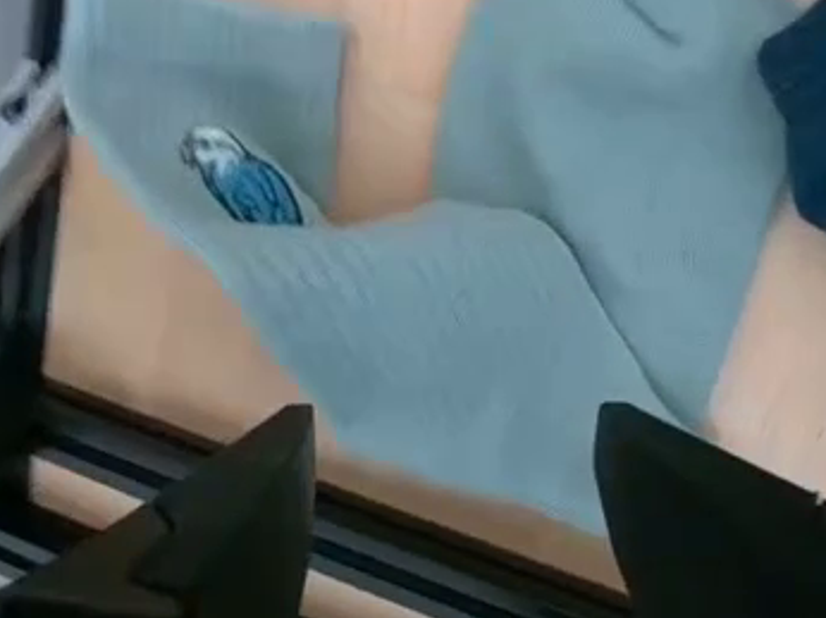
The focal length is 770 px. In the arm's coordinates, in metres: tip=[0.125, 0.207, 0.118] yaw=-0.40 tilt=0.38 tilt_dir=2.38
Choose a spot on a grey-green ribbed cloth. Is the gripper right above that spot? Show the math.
Grey-green ribbed cloth: at (526, 301)
Where the gripper would land: (569, 267)
Error right in the image: about -0.012 m
Error up in the image: about -0.010 m
Image right, in the arm's axes = (cos(yaw), sin(yaw)) = (cos(-0.40), sin(-0.40)) = (0.921, -0.389)
Image up, in the arm's axes = (-sin(yaw), cos(yaw)) = (0.389, 0.921)
Move = error right * image right + error up * image up = -0.012 * (0.921, -0.389) + (-0.010) * (0.389, 0.921) = (-0.015, -0.005) m
New position = tip + move = (0.125, 0.207) + (-0.015, -0.005) = (0.110, 0.202) m
Distance to move = sqrt((-0.015)^2 + (-0.005)^2) = 0.016 m
Lined up (within 0.02 m)? 0.016 < 0.02, so yes
